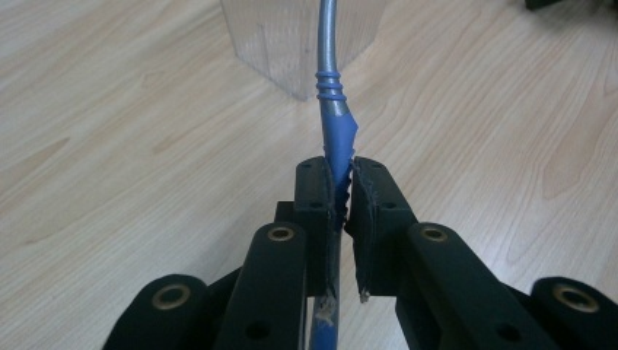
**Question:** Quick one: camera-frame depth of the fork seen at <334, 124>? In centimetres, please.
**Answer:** ~9.9 centimetres.

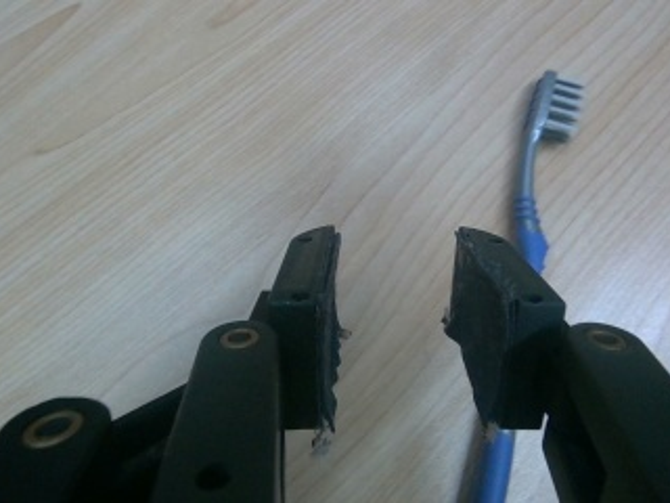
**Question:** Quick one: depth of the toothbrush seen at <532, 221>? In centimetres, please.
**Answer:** ~15.7 centimetres.

